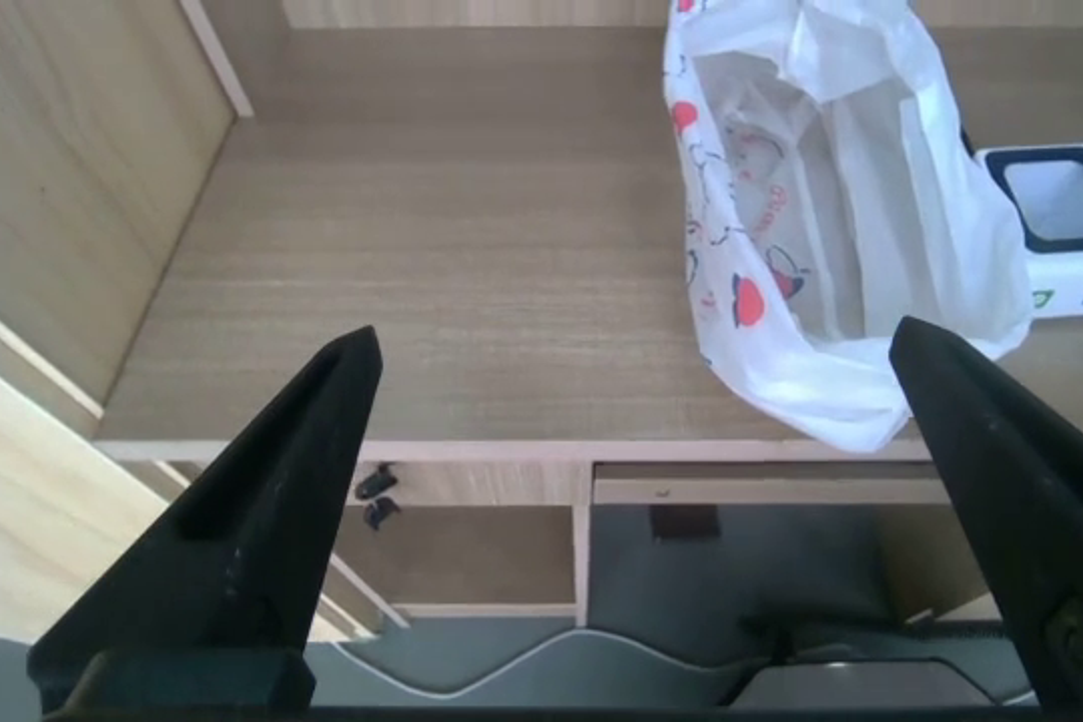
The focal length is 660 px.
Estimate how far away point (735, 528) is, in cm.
112.1
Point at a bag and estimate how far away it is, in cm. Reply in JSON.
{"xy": [855, 227], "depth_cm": 49.4}
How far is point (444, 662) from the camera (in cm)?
99.9
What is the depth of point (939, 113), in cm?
40.3
